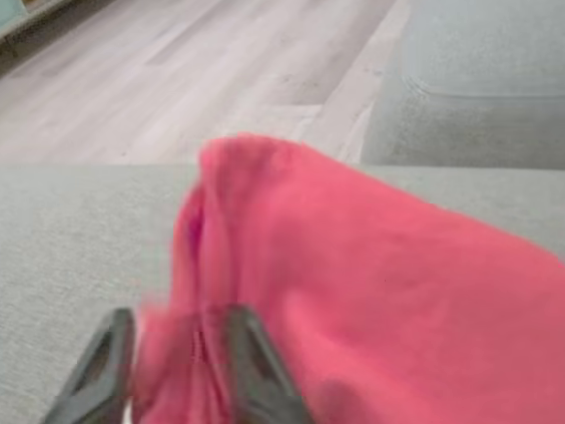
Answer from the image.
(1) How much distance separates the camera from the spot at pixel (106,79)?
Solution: The depth is 1632 millimeters.
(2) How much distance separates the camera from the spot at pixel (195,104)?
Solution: The depth is 1315 millimeters.
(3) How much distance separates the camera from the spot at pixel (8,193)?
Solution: The depth is 336 millimeters.
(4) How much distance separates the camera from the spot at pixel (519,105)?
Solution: The depth is 381 millimeters.
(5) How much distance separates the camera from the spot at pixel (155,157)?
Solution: The depth is 1122 millimeters.
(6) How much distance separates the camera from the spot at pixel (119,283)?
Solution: The depth is 217 millimeters.
